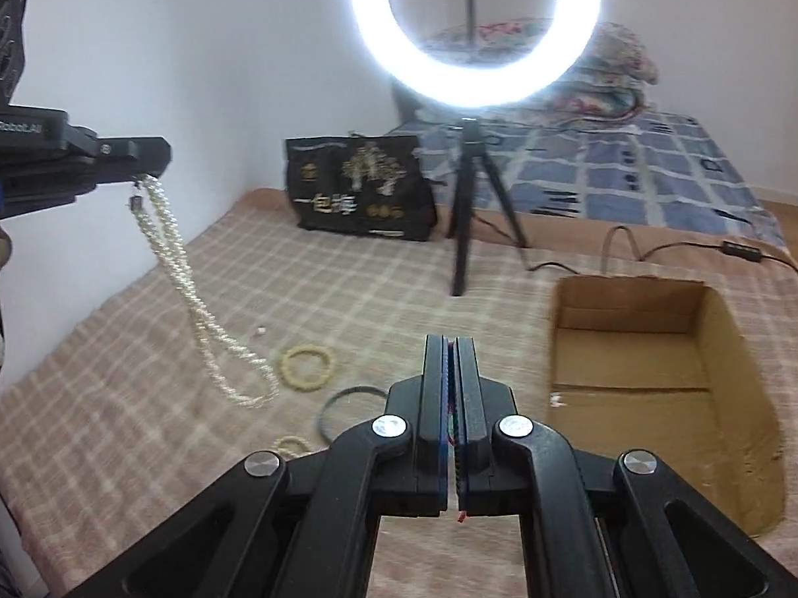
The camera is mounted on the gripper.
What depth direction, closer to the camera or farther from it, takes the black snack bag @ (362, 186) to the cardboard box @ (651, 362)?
closer
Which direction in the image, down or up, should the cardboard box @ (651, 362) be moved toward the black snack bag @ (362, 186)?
up
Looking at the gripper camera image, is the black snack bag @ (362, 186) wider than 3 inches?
yes
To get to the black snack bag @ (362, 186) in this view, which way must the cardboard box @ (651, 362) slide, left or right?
left
